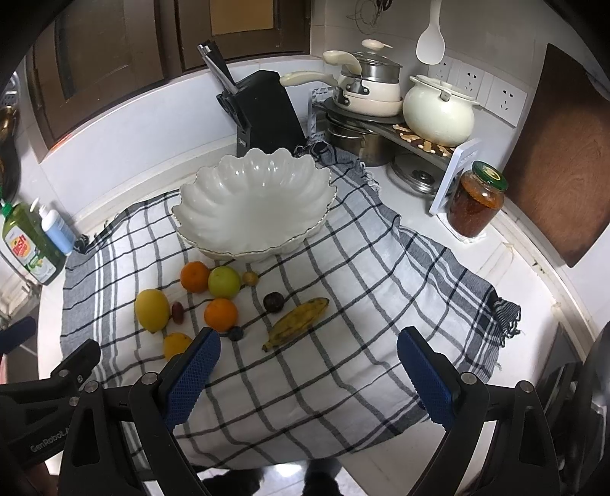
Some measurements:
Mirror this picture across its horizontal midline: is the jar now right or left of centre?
Right.

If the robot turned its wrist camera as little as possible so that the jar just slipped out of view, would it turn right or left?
Left.

